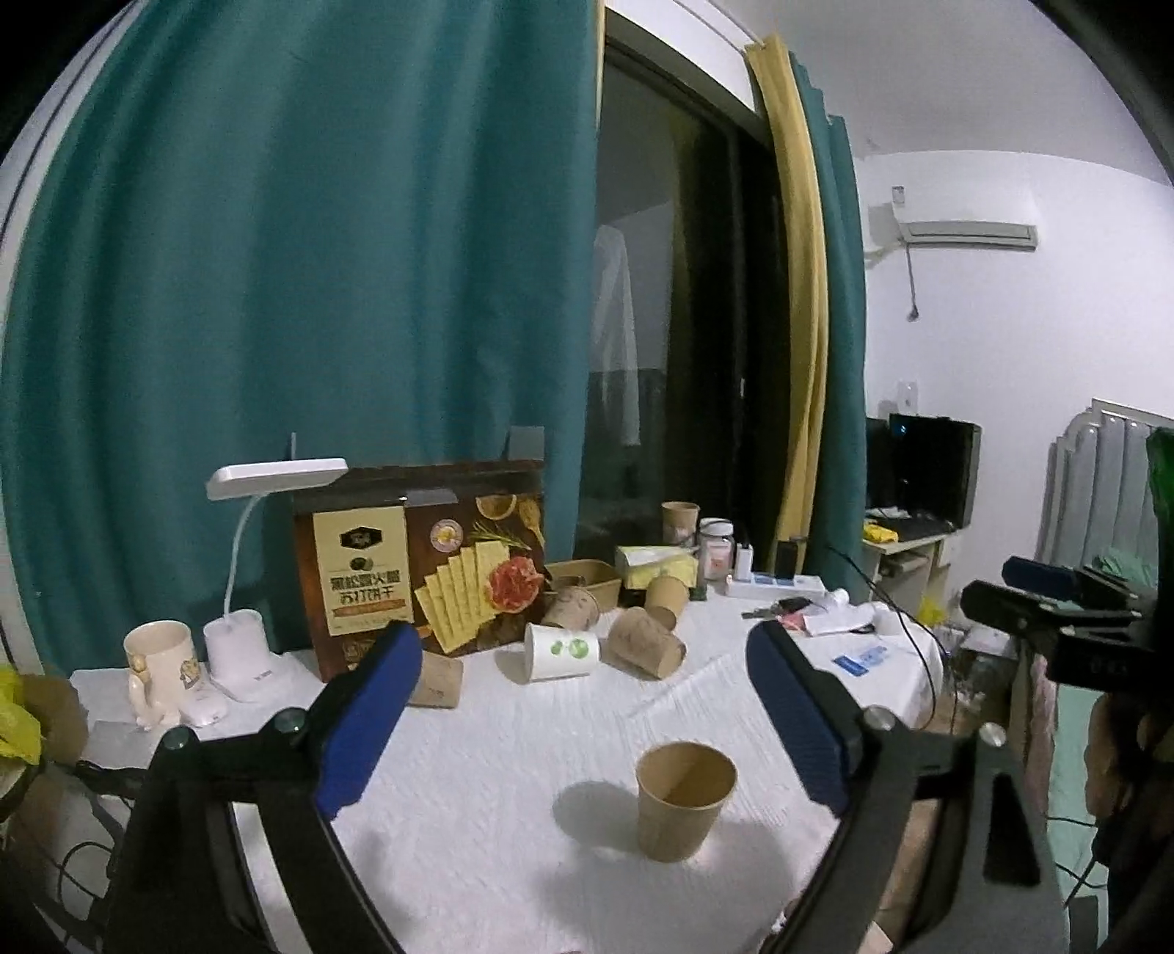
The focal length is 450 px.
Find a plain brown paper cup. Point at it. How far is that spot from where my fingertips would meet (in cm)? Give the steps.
Where the fingertips would meet: pixel (581, 618), depth: about 13.1 cm
Plain brown paper cup: pixel (572, 610), depth: about 61.3 cm
Forward = object depth - fingertip depth = 61.3 - 13.1 = 48.2 cm
Right of the fingertips: about -1.3 cm
Down from the fingertips: about 11.8 cm
Distance = sqrt(forward^2 + right^2 + down^2) = sqrt(48.2^2 + (-1.3)^2 + 11.8^2) = 49.6 cm
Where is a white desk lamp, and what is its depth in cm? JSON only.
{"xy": [242, 664], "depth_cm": 40.8}
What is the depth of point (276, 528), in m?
0.516
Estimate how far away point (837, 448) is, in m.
1.144
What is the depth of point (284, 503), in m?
0.518
